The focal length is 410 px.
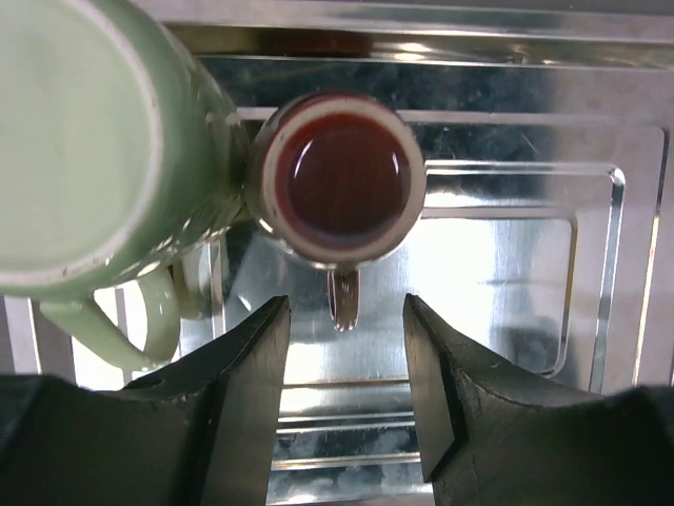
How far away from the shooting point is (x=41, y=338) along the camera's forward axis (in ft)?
0.595

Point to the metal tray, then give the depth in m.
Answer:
(506,265), 0.203 m

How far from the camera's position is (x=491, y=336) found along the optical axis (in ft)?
0.686

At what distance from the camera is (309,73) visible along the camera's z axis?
17.8 centimetres

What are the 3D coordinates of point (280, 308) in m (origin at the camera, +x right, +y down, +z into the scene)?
(-0.020, 0.018, 0.132)

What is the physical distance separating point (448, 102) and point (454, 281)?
0.084m

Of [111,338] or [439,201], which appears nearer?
[111,338]

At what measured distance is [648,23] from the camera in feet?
0.587

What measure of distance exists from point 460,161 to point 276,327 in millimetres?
120

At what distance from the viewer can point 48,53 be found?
0.290ft

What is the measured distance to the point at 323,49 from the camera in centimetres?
17.7

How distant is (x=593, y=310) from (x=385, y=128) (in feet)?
0.575

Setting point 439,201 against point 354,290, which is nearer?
point 354,290

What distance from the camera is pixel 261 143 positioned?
0.104m

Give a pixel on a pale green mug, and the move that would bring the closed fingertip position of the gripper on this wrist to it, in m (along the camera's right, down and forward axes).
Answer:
(74,138), offset (-0.062, -0.045, -0.057)

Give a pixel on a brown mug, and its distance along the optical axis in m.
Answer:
(342, 174), 0.100 m

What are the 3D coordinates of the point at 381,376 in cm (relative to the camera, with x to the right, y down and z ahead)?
(2.0, 6.2, 20.8)

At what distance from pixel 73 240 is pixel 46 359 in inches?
4.87

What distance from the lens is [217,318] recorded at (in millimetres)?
195

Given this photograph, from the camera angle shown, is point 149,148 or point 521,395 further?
point 149,148
